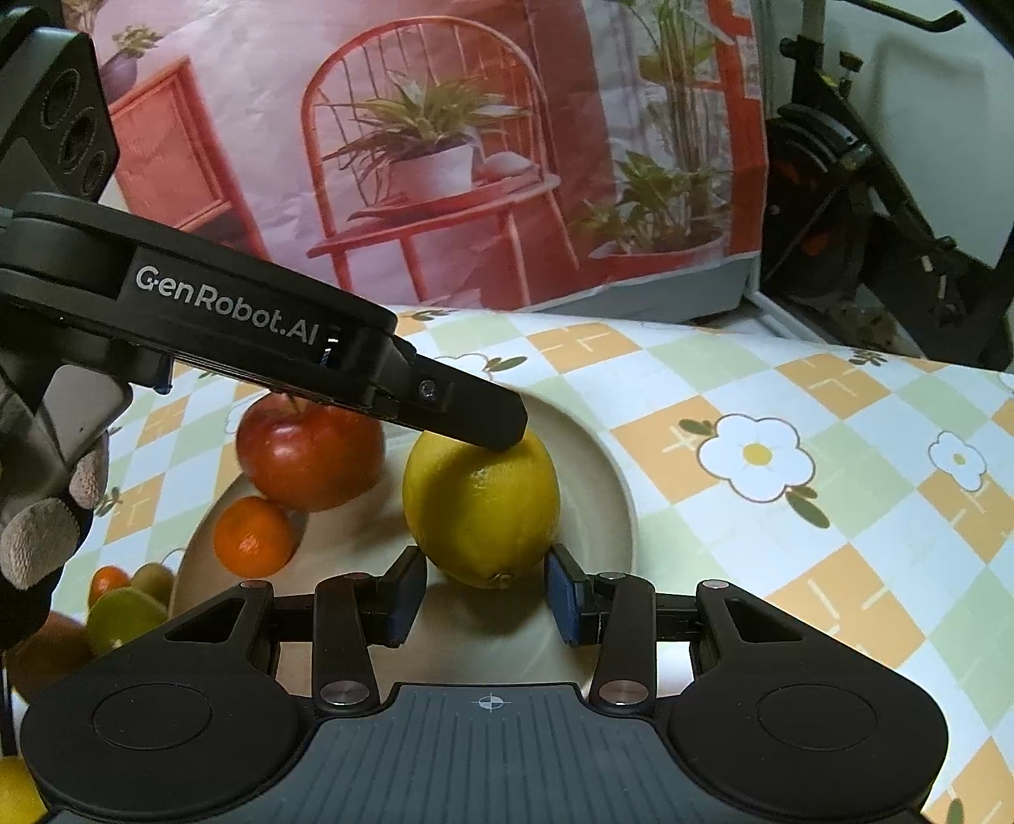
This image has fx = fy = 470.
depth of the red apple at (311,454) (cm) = 18.4
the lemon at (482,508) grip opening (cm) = 4.8
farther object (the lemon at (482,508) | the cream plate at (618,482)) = cream plate
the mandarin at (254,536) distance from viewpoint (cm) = 18.4
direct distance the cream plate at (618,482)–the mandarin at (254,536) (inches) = 6.0
